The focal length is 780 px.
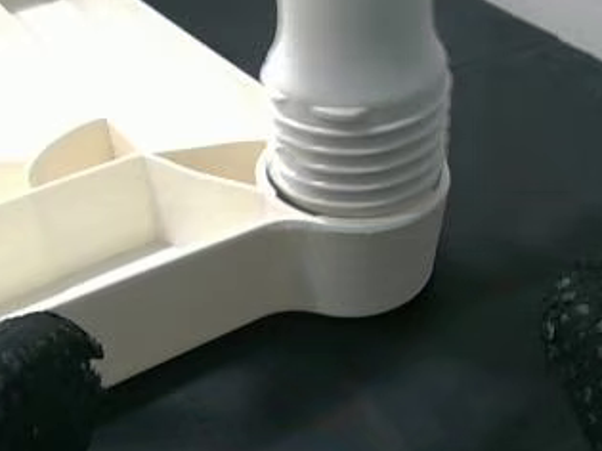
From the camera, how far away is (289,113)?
0.636 feet

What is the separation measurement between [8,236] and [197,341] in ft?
0.202

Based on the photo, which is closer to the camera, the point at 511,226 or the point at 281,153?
the point at 281,153

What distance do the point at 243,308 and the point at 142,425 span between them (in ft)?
0.136

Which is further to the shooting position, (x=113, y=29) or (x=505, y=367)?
(x=113, y=29)

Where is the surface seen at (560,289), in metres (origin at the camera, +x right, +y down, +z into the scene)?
(0.032, 0.008, 0.097)

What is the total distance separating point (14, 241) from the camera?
0.710 ft

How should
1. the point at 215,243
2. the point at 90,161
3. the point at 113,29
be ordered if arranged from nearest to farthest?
the point at 215,243 → the point at 90,161 → the point at 113,29

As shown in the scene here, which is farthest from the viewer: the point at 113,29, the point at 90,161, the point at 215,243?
the point at 113,29

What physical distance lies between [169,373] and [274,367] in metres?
0.028

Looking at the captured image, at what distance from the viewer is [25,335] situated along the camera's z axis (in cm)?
8.4

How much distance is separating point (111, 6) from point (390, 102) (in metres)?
0.199

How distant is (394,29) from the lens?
0.182 meters

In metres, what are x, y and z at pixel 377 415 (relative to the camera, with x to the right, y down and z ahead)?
(0.019, 0.047, 0.190)

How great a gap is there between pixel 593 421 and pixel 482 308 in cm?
13.1

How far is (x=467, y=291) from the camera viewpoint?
8.80 inches

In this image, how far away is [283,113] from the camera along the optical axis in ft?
0.641

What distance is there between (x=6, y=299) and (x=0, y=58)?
0.173m

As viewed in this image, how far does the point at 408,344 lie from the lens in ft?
0.682

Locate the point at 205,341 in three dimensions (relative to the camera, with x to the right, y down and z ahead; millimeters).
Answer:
(-26, 31, 208)

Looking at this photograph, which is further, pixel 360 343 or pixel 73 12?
pixel 73 12

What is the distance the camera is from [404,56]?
18.5cm

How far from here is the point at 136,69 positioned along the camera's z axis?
1.066ft
